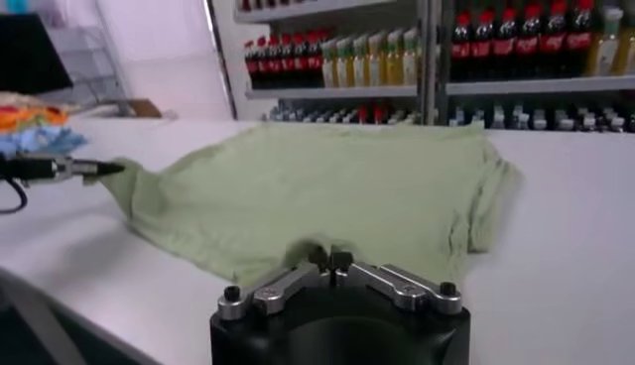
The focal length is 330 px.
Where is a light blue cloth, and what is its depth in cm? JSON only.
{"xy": [45, 138], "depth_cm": 83.7}
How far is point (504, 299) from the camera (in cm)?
27.7
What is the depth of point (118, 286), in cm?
36.0
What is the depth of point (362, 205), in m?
0.437
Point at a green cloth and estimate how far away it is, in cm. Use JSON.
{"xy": [389, 192], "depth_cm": 45.5}
